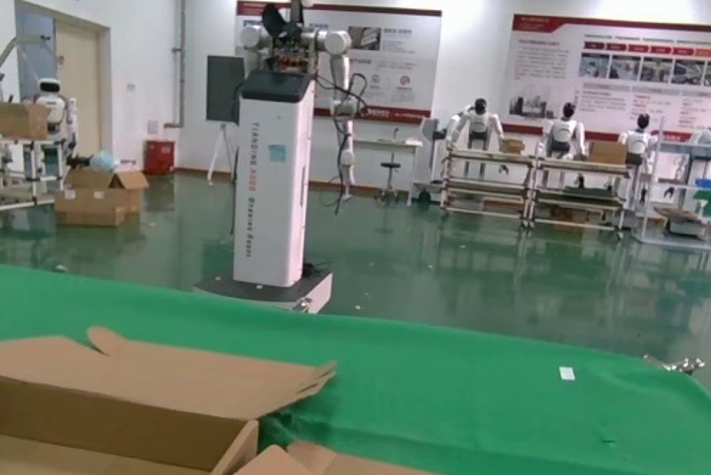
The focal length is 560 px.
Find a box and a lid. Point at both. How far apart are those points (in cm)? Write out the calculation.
Box: at (13, 121), depth ≈ 481.6 cm
Lid: at (211, 383), depth ≈ 57.8 cm
Difference in the image plane ≈ 324.1 cm
Depth difference = 481.6 − 57.8 = 423.8 cm
Total distance = √(difference in the image plane² + depth difference²) = √(324.1² + 423.8²) = 533.5 cm
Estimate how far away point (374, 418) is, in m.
0.565
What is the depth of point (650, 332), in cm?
323.2
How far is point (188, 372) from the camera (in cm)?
61.9
